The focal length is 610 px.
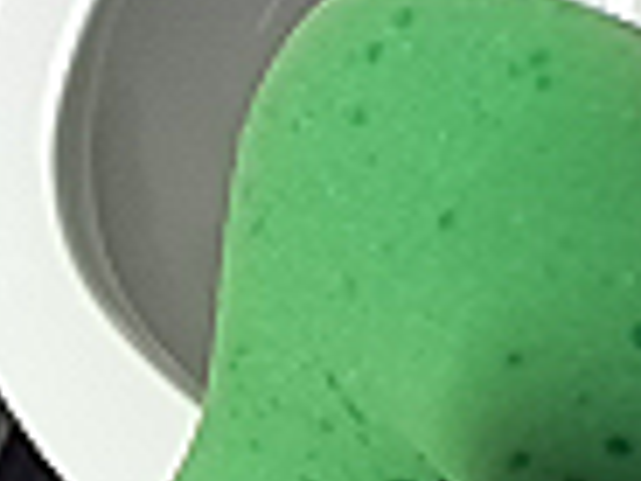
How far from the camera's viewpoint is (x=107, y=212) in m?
0.356

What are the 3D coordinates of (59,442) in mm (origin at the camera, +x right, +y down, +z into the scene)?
(-127, 99, 317)

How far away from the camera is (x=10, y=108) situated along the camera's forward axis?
1.062ft

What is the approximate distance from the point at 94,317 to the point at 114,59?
0.130 metres

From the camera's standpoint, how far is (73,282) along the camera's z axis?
315 mm

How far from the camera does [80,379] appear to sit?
0.312 m

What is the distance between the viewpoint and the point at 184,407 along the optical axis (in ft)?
0.942

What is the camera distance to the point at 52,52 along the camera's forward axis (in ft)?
1.011

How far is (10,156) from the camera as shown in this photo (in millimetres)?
328

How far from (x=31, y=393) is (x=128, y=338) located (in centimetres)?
6.6

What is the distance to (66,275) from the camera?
1.039 ft

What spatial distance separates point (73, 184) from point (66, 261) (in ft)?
0.142

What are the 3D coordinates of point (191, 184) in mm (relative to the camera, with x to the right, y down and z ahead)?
(-76, -34, 374)

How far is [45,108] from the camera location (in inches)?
12.43

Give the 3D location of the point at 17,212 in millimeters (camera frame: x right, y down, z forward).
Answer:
(-154, -15, 329)
